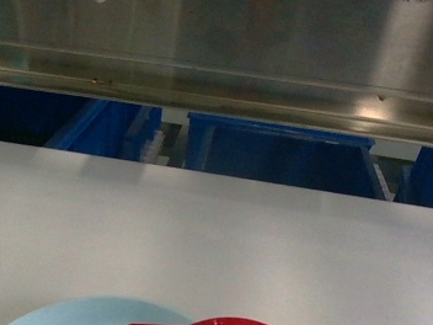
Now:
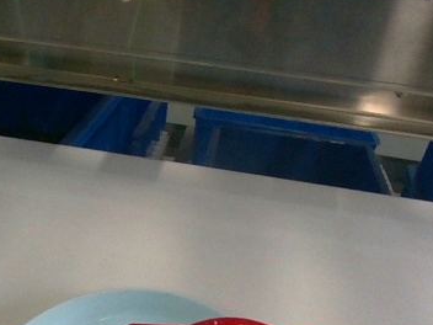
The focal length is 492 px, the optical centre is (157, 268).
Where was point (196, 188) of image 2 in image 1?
[178, 193]
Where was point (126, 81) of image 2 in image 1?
[104, 84]
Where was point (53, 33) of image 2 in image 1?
[30, 35]
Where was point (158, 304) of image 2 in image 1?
[133, 312]
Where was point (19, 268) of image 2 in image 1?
out of view
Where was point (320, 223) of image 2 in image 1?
[304, 228]
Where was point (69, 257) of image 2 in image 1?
[46, 263]
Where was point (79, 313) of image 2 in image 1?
[52, 321]
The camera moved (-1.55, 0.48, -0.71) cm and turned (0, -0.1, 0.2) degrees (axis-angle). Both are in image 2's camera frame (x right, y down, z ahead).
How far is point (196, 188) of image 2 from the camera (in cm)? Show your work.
Match in image 1: (178, 193)
Lens distortion: small
Corrected for the turn = (178, 193) rotated by (0, 0.1, -0.2) degrees = (179, 193)
Shift in x = 179 - 196 = -17 px
Pixels from centre = 179 - 157 = 22 px
Depth = (focal length * move right - pixels from centre * move ahead) / shift = (492 * (-1.55) - 22 * (-0.71)) / (-17) = (-762.6 - (-15.62)) / (-17) = -746.98 / (-17) = 43.9 cm
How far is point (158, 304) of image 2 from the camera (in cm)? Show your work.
Match in image 1: (133, 312)
Lens distortion: small
Corrected for the turn = (133, 312) rotated by (0, 0.1, -0.2) degrees = (134, 312)
Shift in x = 134 - 158 = -24 px
Pixels from centre = 134 - 157 = -23 px
Depth = (focal length * move right - pixels from centre * move ahead) / shift = (492 * (-1.55) - (-23) * (-0.71)) / (-24) = (-762.6 - 16.33) / (-24) = -778.93 / (-24) = 32.5 cm
